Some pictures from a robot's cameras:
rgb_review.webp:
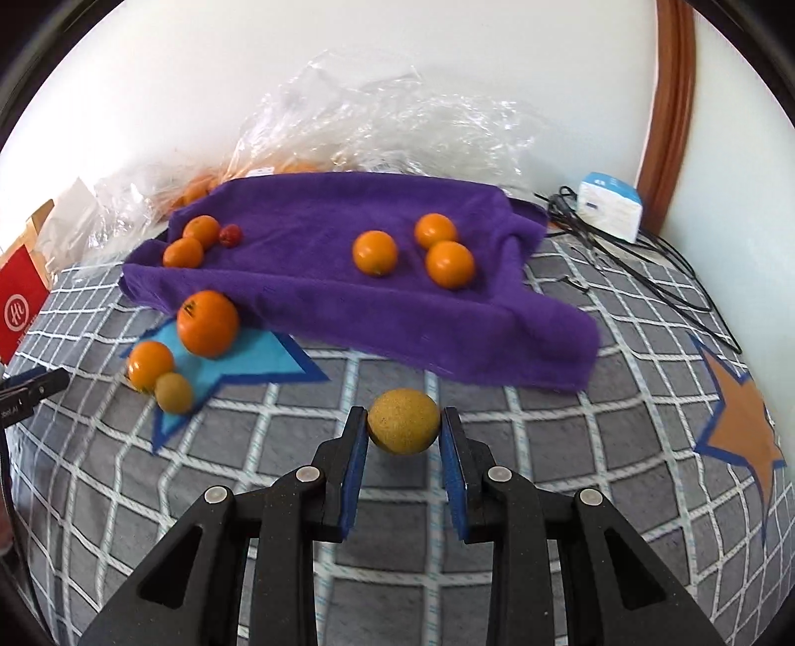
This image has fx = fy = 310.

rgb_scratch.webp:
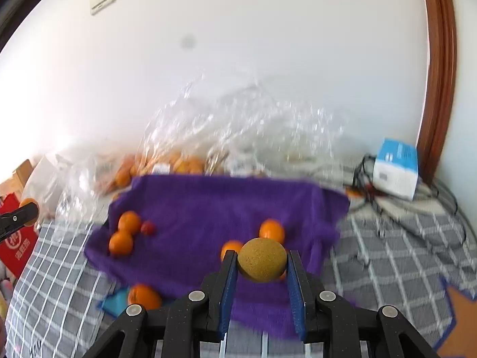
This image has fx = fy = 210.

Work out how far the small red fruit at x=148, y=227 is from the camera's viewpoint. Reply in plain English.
Roughly 28.1 cm.
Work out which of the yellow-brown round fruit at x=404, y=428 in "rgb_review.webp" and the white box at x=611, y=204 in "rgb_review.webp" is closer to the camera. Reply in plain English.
Closer: the yellow-brown round fruit
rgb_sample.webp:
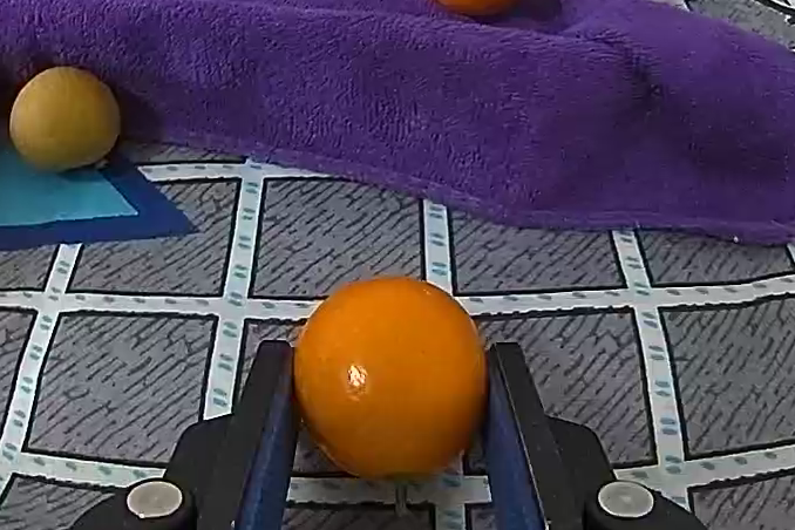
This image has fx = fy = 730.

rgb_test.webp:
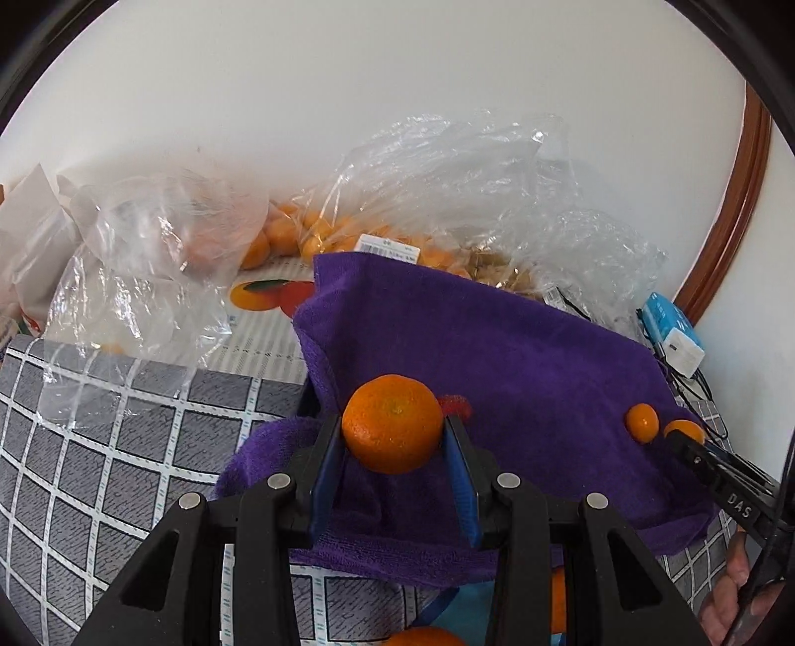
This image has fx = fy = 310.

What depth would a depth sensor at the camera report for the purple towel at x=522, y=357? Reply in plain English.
Roughly 23.8 cm from the viewpoint.
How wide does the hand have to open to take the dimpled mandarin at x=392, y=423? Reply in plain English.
3.7 cm
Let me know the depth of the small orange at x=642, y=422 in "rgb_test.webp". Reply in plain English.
That's 18.7 cm.
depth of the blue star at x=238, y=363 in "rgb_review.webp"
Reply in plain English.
I'd estimate 16.4 cm.
